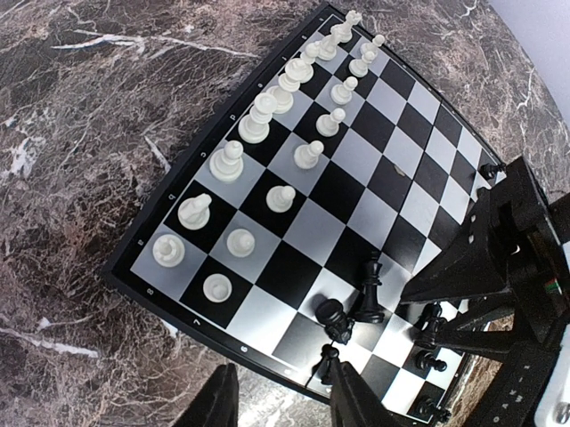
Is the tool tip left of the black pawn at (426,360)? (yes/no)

Yes

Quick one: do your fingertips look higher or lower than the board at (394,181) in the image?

Lower

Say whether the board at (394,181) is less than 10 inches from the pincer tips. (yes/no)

Yes

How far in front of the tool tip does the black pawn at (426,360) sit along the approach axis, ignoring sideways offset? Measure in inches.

2.7 inches

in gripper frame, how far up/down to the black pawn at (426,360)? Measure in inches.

Down: 3.5 inches

